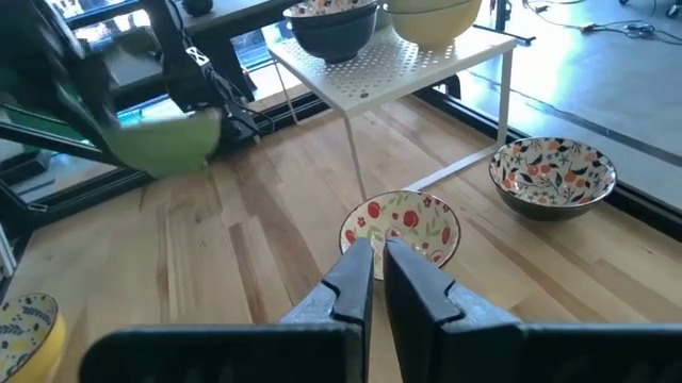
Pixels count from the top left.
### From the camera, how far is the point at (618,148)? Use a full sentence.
Relative to the camera, the point at (618,148) sits at a depth of 66.3 inches.

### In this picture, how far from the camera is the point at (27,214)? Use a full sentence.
From where the picture was taken, the point at (27,214) is about 22.8 inches away.

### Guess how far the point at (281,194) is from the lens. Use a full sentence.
Judging by eye, the point at (281,194) is 20.8 inches from the camera.

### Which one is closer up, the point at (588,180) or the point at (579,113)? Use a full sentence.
Of the point at (588,180) and the point at (579,113), the lower depth value goes to the point at (588,180).

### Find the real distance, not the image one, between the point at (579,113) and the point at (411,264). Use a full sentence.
The point at (411,264) lies at a distance from the point at (579,113) of about 92.1 inches.

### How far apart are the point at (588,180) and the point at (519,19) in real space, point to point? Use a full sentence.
Measured point to point, the point at (588,180) and the point at (519,19) are 139.6 inches apart.

